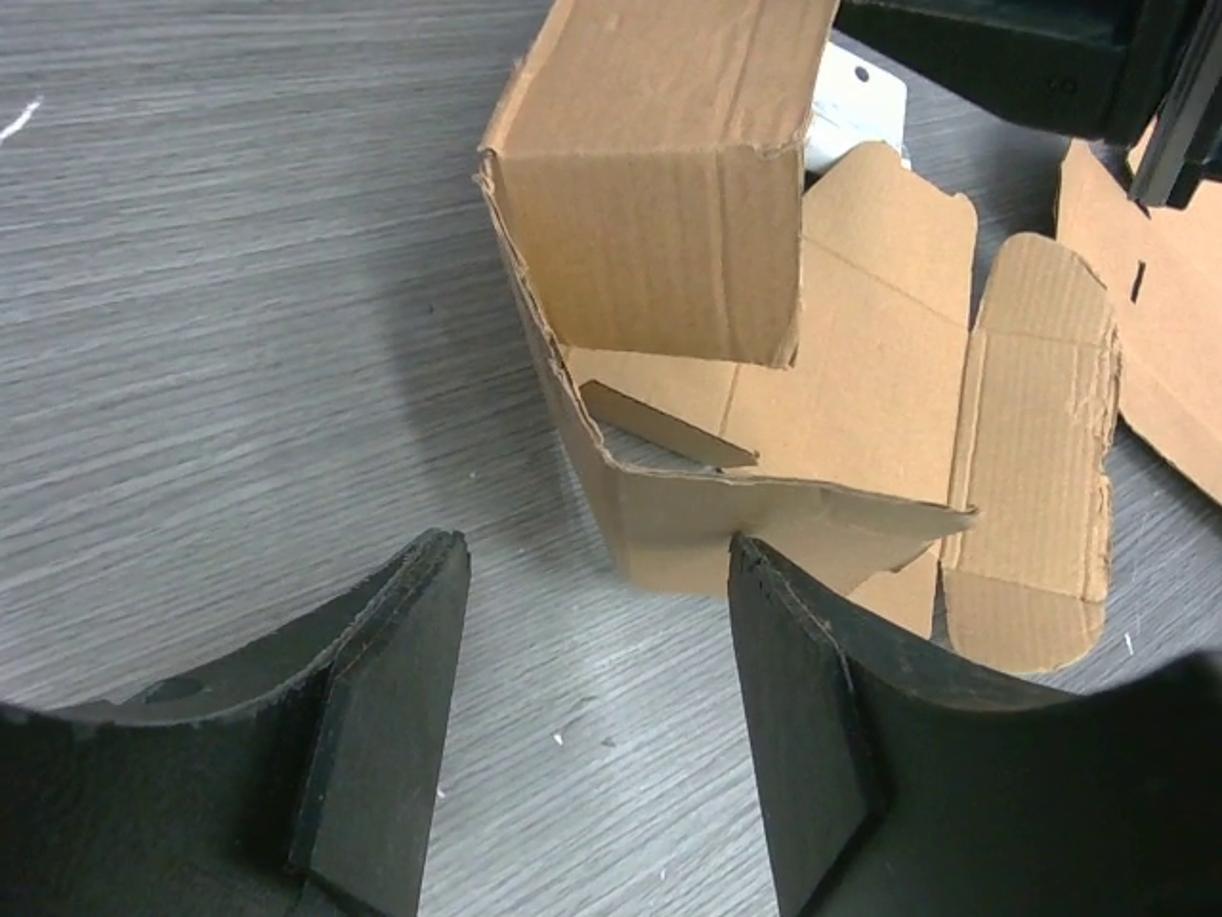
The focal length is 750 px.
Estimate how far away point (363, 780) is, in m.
0.088
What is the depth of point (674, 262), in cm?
13.6
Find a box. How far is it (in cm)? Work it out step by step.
Position in the image: (646, 132)
Edges: (484, 152), (802, 183)
Span in the image = sqrt((802 - 484)^2 + (183 - 152)^2) = 320 px
Physical span: about 5.7 cm
Distance = focal length * physical span / span in the image = 750 * 5.7 / 320 = 13.4 cm
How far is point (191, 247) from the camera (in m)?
0.200
